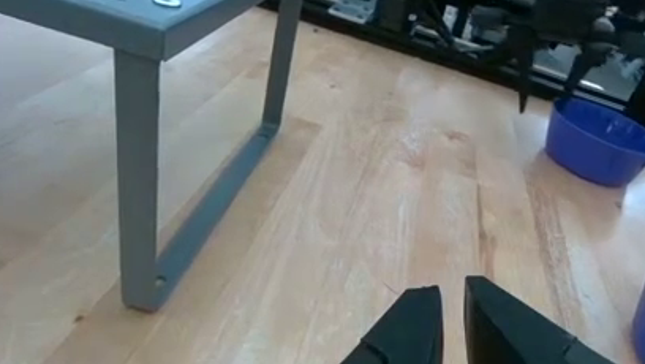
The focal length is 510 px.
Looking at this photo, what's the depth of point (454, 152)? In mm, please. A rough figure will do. 479
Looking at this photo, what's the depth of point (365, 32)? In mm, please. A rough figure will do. 705
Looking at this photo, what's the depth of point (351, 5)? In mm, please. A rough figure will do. 750
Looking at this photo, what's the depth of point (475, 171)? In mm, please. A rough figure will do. 458
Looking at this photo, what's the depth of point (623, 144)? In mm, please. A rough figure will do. 534
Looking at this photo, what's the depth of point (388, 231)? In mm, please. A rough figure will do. 352
